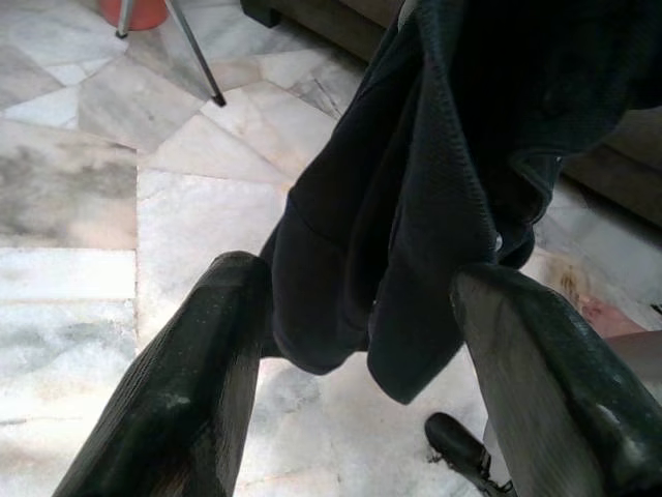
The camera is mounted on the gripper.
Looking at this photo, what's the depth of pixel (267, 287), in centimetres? 9.2 cm.
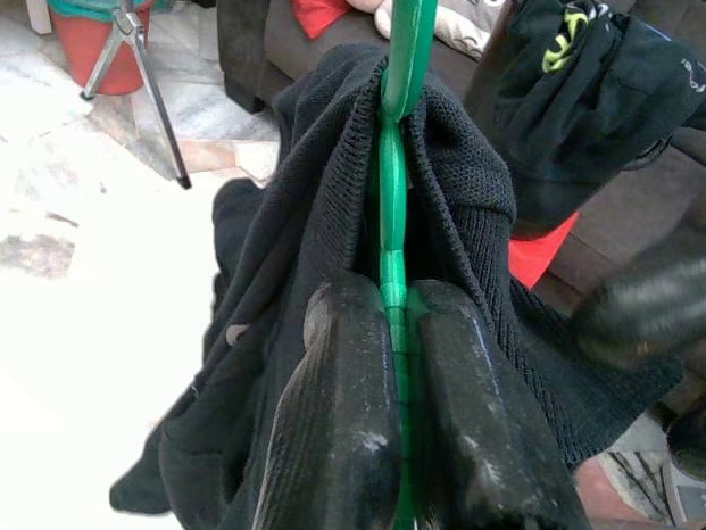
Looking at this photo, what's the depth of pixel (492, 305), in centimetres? 10.8 cm.
